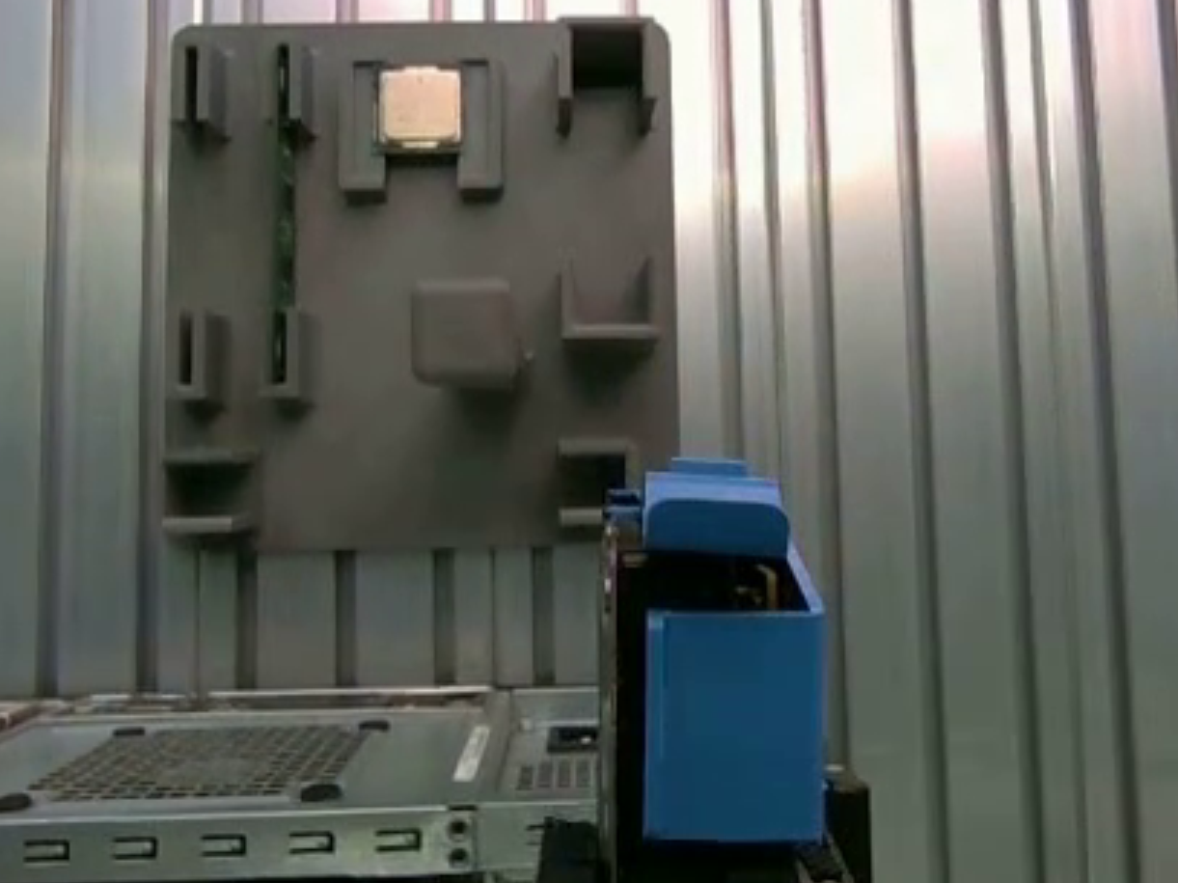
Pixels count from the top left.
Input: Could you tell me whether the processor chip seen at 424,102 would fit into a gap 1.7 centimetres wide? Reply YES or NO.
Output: NO
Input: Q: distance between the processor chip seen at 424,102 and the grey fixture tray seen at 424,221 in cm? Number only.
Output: 4.7
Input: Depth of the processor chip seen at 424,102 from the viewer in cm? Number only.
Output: 45.9
